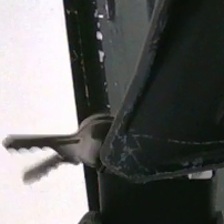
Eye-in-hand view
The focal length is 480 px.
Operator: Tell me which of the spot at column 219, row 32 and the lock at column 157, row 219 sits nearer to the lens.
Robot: the spot at column 219, row 32
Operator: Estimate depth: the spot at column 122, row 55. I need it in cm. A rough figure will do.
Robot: 34 centimetres
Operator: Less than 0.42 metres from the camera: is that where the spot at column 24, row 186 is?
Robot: yes
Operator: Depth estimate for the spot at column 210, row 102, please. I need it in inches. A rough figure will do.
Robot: 4 inches
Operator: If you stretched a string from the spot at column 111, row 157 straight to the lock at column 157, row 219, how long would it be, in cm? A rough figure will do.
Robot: 2 centimetres
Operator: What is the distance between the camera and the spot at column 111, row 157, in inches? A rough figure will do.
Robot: 5 inches
